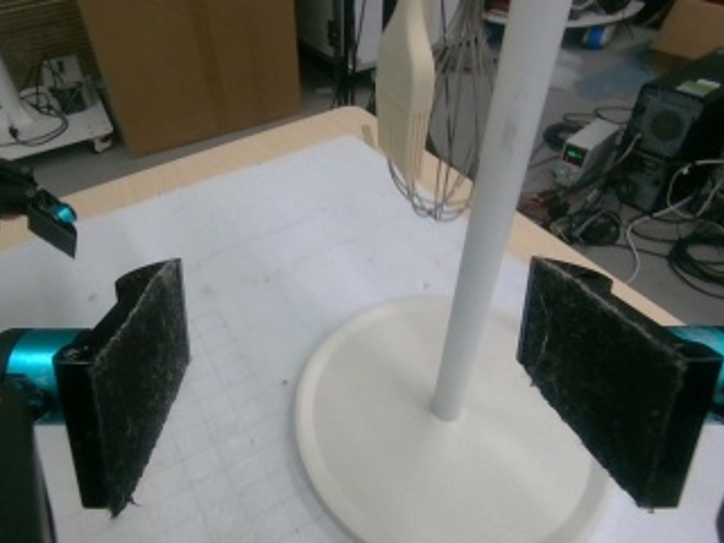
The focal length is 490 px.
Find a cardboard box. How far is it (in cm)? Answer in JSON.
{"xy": [195, 55], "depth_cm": 176.2}
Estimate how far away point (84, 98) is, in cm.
201.4
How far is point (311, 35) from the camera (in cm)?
224.6
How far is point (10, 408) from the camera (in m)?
0.06
